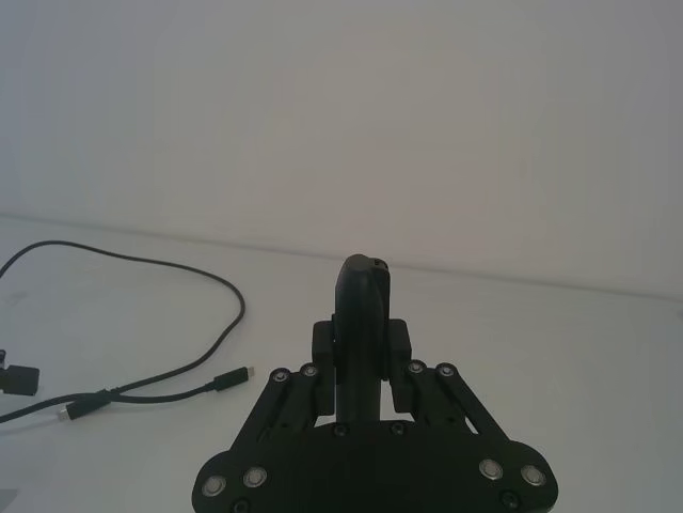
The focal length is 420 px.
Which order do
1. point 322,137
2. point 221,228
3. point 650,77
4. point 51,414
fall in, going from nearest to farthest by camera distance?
point 51,414
point 650,77
point 322,137
point 221,228

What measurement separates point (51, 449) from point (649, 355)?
1.579 ft

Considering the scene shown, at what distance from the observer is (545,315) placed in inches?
16.21

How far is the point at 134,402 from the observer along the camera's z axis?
12.36 inches

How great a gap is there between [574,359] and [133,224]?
23.26 inches

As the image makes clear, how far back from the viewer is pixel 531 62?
16.52 inches

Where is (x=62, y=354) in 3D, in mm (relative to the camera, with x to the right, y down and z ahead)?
(-250, 87, 369)

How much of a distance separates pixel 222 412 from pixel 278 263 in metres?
0.241

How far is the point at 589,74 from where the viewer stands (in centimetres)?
41.1

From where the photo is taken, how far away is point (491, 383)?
335mm

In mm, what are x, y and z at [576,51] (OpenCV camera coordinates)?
(229, -201, 407)

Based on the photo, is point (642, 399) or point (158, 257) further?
point (158, 257)

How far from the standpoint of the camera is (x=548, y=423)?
0.999ft

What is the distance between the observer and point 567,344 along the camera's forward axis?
0.379 metres

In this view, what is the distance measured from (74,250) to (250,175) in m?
0.241

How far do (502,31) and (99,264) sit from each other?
1.710ft

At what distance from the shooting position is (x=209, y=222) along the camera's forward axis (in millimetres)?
601

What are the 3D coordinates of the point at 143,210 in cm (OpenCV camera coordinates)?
(-29.2, -6.8, 60.9)

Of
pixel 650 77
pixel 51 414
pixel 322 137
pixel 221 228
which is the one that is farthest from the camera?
pixel 221 228

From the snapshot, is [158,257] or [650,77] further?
[158,257]

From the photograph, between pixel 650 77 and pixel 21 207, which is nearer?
pixel 650 77

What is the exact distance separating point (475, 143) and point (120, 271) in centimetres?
43.9

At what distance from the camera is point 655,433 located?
0.300 meters
